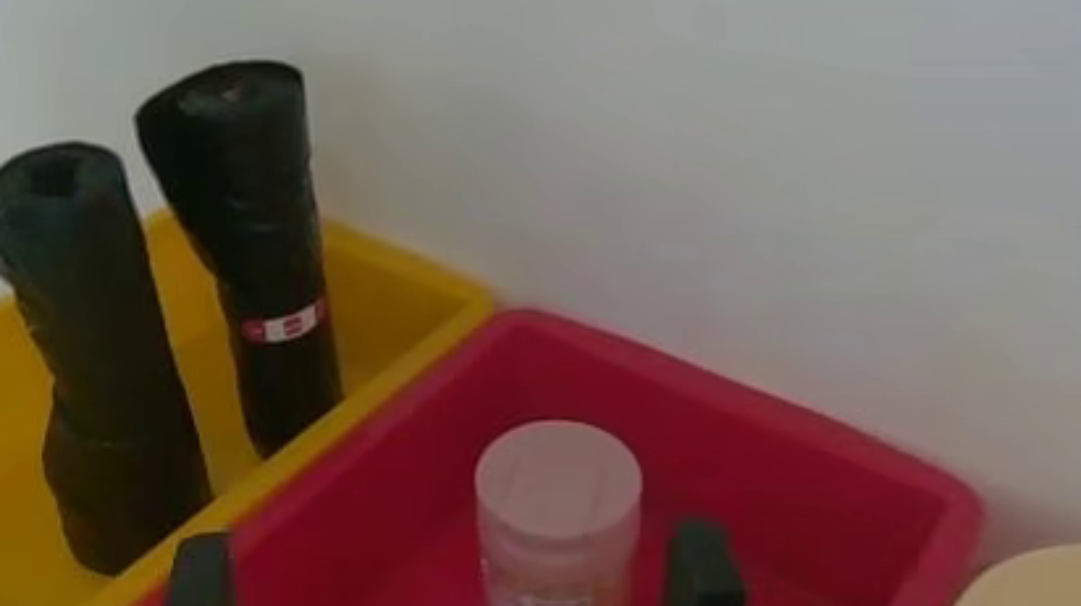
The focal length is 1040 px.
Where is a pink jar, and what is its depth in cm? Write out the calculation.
Pixel: (560, 549)
Opposite edges: (481, 556), (633, 556)
Apparent size = 633 − 481 = 152 px
Physical size ≈ 4.5 cm
Distance from the camera = focal length × physical size / apparent size = 1040 × 4.5 / 152 = 30.8 cm
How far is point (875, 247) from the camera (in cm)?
30.2
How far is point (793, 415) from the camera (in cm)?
34.4
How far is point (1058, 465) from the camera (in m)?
0.298
